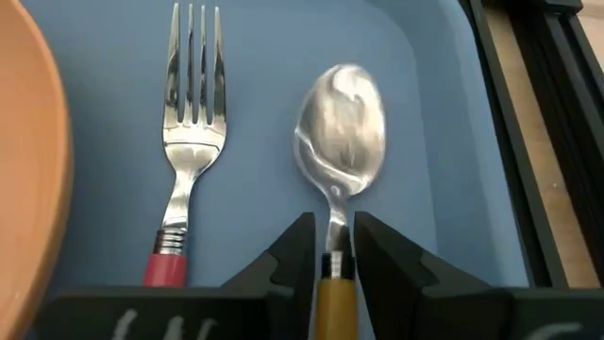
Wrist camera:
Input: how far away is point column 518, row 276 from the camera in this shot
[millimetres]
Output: 97 millimetres
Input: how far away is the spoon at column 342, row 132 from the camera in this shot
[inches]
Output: 4.4 inches
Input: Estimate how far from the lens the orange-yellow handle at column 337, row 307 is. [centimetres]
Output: 9.3 centimetres
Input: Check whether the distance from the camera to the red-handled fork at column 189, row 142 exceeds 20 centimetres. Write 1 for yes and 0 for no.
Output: 0
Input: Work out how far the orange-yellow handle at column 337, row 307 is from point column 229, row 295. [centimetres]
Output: 6.7 centimetres
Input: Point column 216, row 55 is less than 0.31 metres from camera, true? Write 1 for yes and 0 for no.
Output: 1
